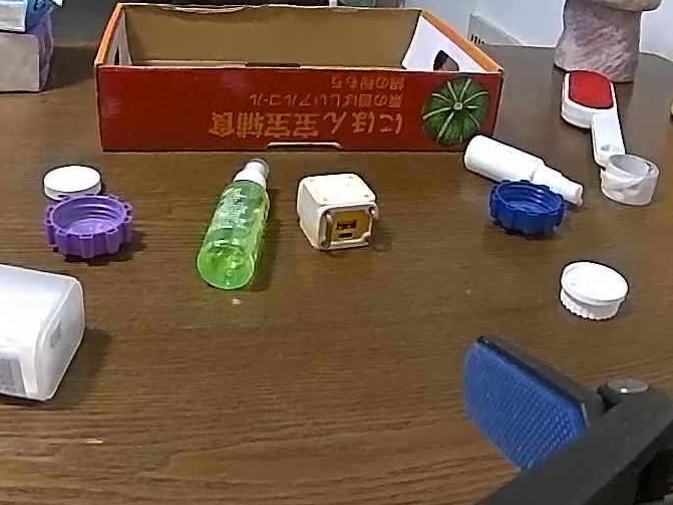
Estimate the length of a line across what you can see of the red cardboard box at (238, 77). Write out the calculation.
Real size ≈ 33.3 cm
Edges: (91, 77), (503, 77)
Size in pixels = 503 - 91 = 412 px
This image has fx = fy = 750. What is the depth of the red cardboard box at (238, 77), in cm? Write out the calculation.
Depth = focal length · real size / size in pixels = 750 · 33.3 / 412 = 60.6 cm
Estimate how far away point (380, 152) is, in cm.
61.1
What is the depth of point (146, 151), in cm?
60.0
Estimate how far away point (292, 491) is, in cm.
29.2
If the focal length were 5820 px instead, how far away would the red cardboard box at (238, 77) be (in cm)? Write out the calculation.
Depth = focal length · real size / size in pixels = 5820 · 33.3 / 412 = 470.4 cm
